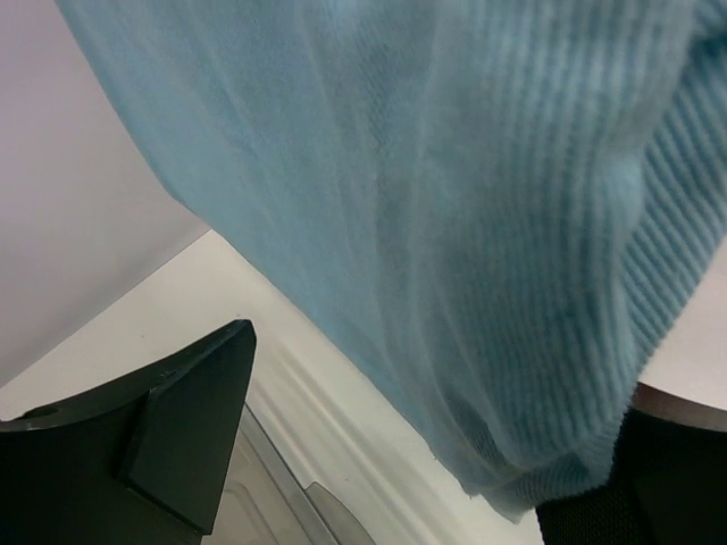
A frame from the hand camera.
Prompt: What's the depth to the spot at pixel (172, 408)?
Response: 9.2 cm

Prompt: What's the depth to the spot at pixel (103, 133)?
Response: 49.0 cm

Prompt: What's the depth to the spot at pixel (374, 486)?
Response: 34.6 cm

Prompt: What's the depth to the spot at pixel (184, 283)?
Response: 55.6 cm

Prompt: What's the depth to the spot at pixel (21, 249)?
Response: 49.7 cm

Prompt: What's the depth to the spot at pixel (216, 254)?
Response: 56.9 cm

